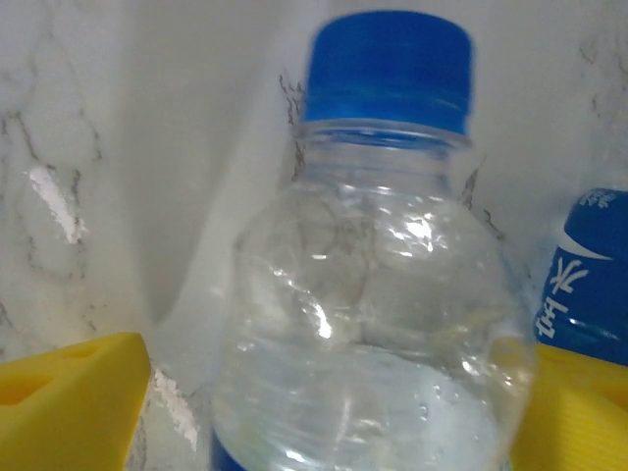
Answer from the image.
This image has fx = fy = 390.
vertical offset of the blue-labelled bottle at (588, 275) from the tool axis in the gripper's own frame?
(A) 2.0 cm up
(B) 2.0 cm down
A
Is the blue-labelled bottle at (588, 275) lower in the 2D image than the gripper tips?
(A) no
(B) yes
A
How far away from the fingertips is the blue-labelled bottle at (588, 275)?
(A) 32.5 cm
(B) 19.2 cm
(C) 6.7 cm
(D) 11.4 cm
C
